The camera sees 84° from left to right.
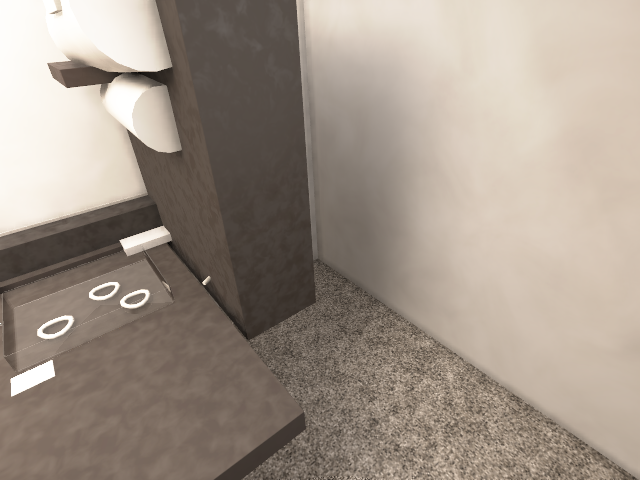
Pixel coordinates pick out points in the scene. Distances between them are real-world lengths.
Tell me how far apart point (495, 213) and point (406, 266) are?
2.078ft

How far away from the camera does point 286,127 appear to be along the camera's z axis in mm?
987

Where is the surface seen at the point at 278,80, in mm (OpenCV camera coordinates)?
(-108, -414, 917)

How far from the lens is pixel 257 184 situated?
3.283 ft

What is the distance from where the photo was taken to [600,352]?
4.272 feet

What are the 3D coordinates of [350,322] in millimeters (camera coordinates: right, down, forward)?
(184, 498, 2132)

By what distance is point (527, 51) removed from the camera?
1141mm

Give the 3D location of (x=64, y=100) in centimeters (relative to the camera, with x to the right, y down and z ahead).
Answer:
(-101.6, -55.5, 140.3)

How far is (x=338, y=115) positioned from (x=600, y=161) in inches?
48.73

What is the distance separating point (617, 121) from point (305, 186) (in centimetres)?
93.3

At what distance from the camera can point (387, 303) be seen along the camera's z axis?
222.6 cm

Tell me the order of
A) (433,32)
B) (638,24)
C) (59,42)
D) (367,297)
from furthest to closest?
(367,297) > (433,32) > (59,42) > (638,24)

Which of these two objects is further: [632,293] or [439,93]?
[439,93]

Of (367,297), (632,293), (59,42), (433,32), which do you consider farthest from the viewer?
(367,297)

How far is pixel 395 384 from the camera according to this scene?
1.759m

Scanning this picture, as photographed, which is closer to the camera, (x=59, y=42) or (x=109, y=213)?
(x=59, y=42)

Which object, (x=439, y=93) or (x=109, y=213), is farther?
(x=109, y=213)

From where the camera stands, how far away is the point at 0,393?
0.998 meters

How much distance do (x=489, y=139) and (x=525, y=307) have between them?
28.03 inches

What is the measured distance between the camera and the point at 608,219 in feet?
3.715

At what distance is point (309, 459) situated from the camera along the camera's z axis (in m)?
1.476

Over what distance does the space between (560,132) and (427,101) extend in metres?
0.529

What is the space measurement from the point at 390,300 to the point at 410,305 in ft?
0.528
